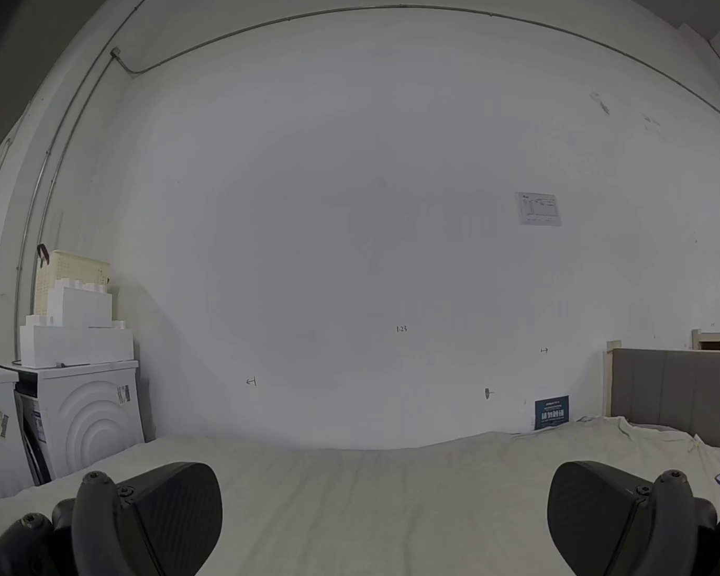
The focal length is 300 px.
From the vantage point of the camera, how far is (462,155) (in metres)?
1.243

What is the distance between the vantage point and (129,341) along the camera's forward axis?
1.157m

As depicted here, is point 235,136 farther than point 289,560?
Yes

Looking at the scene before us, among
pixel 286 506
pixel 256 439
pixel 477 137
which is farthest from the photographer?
pixel 477 137

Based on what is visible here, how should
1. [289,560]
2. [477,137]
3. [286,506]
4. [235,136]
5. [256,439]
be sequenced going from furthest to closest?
[235,136], [477,137], [256,439], [286,506], [289,560]

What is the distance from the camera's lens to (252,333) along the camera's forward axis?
1207 millimetres

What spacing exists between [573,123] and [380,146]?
1.123 meters

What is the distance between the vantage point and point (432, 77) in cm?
134.1

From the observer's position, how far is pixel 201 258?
50.99 inches

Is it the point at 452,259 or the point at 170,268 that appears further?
the point at 170,268

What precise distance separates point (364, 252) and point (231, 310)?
62.8 centimetres

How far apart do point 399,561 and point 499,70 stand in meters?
2.152

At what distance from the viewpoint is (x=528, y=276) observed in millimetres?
1124

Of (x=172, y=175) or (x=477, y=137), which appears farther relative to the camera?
(x=172, y=175)

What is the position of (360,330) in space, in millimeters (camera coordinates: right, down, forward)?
(-1, 167, 1159)

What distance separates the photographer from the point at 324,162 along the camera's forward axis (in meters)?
1.302

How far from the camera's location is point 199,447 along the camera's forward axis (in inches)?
38.34

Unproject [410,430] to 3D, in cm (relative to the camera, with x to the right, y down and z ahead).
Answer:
(19.3, 56.1, 106.6)

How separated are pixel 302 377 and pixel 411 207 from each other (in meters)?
0.838

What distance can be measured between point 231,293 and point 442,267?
914 mm

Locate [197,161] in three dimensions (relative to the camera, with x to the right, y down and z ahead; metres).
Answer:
(-0.899, -0.712, 1.403)

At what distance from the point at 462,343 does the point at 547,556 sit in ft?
2.791

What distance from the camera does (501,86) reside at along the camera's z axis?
1.301 m
